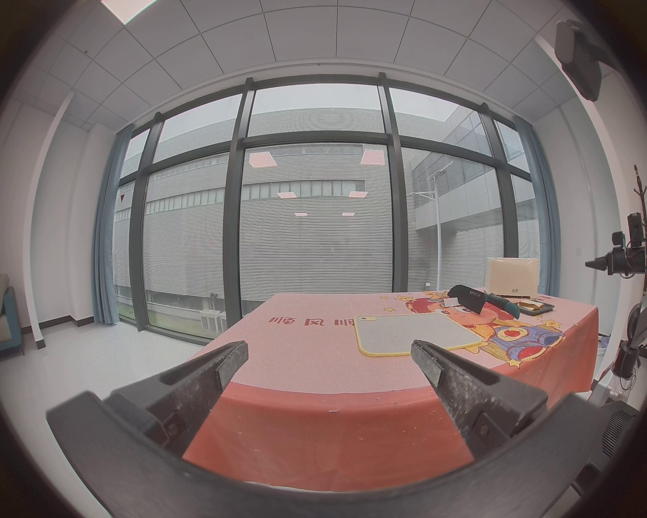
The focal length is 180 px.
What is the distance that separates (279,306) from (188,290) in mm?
1608

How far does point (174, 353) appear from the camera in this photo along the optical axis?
1249 mm

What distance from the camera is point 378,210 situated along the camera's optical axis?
4.963ft

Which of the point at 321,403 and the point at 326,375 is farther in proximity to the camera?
the point at 326,375

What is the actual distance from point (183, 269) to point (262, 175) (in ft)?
4.174

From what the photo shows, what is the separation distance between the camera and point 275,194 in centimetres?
154.0

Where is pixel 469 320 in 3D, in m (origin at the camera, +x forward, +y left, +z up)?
(0.377, -0.399, -0.169)

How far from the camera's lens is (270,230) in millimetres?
1553

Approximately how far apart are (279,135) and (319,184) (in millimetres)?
634

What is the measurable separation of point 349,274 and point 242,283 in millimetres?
990

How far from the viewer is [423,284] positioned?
4.839 ft

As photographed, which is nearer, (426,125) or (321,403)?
(321,403)

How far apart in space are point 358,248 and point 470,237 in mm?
1193

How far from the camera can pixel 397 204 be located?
1.395 metres

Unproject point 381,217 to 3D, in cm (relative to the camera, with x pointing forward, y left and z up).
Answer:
(151.3, -53.1, 36.3)

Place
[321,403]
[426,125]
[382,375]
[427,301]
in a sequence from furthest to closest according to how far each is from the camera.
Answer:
[426,125] > [427,301] > [382,375] > [321,403]

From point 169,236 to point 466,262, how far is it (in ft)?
10.351

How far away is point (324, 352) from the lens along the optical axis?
29.7 centimetres

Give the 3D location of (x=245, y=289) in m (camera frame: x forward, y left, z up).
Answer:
(1.567, 0.722, -0.295)

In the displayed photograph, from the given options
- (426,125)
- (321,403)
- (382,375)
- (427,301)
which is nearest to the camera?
(321,403)

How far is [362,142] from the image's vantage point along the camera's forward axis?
1.474m

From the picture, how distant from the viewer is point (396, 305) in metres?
0.574
